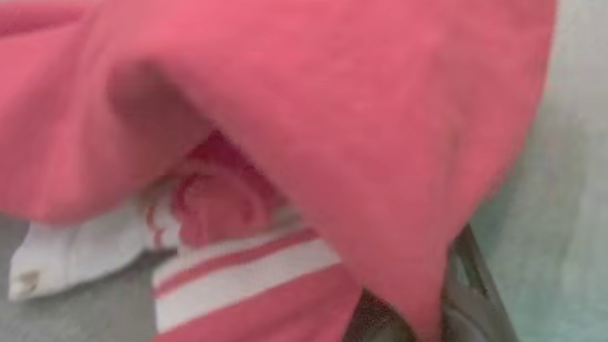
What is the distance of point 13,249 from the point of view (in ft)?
0.557

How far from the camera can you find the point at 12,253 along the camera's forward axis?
0.168 metres

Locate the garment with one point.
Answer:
(328, 57)

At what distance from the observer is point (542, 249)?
112 millimetres

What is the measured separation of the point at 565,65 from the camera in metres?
0.161

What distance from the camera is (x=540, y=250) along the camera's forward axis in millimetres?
112

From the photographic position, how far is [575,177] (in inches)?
4.87
